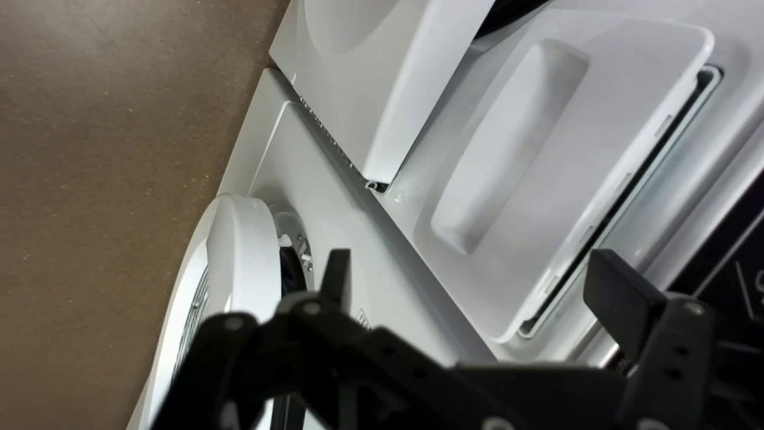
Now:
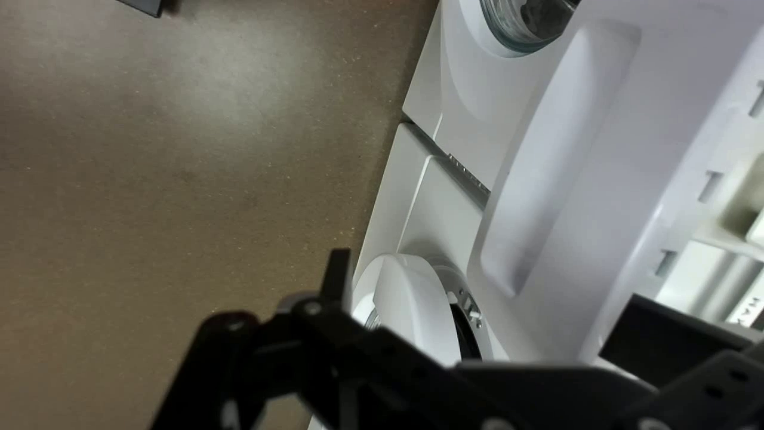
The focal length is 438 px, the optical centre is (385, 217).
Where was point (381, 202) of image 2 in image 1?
[239, 151]
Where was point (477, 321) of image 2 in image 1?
[309, 264]
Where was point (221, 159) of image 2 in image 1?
[40, 76]
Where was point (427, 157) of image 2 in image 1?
[284, 103]
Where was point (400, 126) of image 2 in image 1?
[265, 71]
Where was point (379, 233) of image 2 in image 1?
[234, 182]
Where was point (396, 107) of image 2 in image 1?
[262, 49]
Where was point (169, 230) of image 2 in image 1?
out of view
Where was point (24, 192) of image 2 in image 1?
out of view
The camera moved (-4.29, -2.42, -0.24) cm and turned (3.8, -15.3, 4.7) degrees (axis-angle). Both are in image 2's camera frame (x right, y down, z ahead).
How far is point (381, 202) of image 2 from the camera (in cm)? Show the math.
Match in image 1: (239, 151)
Lens distortion: small
With the camera's turn undone = (239, 151) rotated by (-3.8, 15.3, -4.7) degrees = (358, 190)
Disparity in x = 358 - 381 = -23 px
Pixels from centre = 358 - 385 = -27 px
Depth = (focal length · move right - pixels from centre · move ahead) / disparity = (438 · (-4.29) - (-27) · (-0.24)) / (-23) = (-1879.02 - 6.48) / (-23) = -1885.5 / (-23) = 82.0 cm
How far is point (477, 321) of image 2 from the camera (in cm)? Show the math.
Match in image 1: (309, 264)
Lens distortion: small
With the camera's turn undone = (309, 264) rotated by (-3.8, 15.3, -4.7) degrees = (432, 294)
Disparity in x = 432 - 477 = -45 px
Pixels from centre = 432 - 385 = 47 px
Depth = (focal length · move right - pixels from centre · move ahead) / disparity = (438 · (-4.29) - 47 · (-0.24)) / (-45) = (-1879.02 - (-11.28)) / (-45) = -1867.74 / (-45) = 41.5 cm
